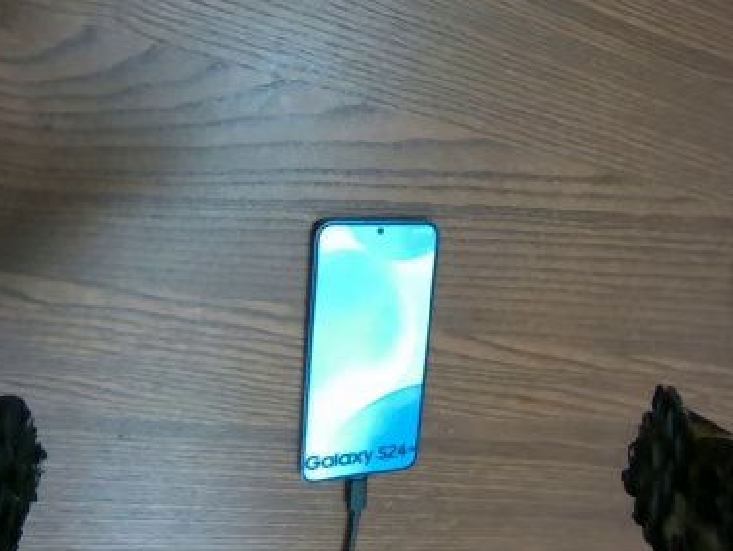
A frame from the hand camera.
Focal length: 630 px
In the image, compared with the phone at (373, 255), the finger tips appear lower.
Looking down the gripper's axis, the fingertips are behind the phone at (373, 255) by 238 mm.
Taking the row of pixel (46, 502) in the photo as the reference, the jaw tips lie above it.
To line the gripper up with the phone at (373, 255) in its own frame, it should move 15 mm right and 107 mm down.
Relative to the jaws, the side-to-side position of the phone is 15 mm right.
